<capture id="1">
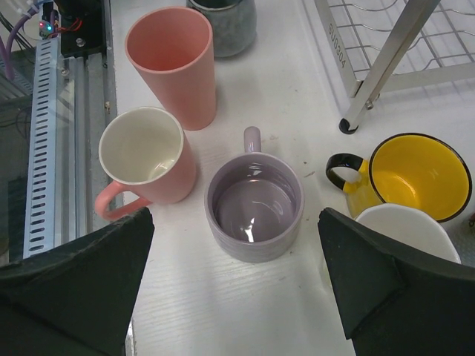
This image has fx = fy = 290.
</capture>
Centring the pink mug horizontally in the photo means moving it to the right.
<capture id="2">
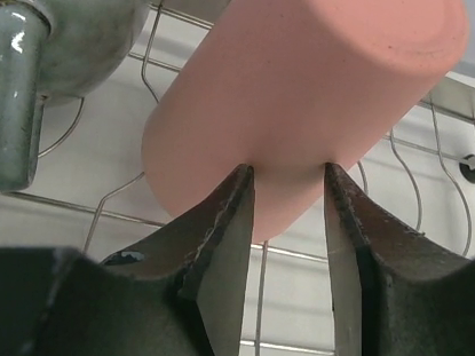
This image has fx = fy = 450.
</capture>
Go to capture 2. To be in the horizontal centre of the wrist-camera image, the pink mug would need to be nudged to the left.
